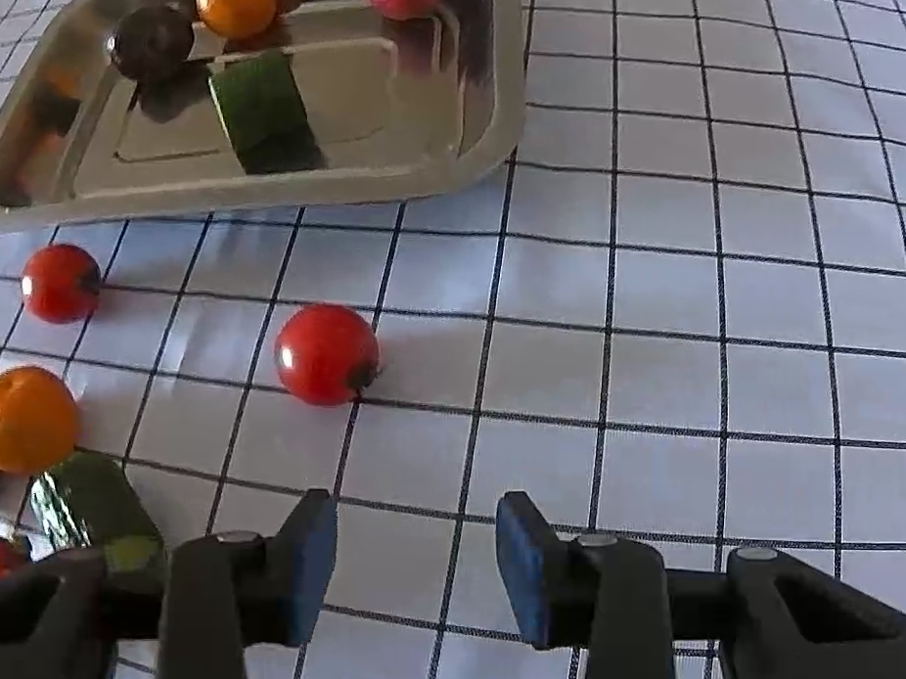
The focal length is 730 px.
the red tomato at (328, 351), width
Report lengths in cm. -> about 3.4 cm
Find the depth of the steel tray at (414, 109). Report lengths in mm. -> about 312 mm
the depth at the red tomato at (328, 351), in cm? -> about 23.0 cm
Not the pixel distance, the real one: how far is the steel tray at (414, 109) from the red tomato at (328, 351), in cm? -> about 13.5 cm
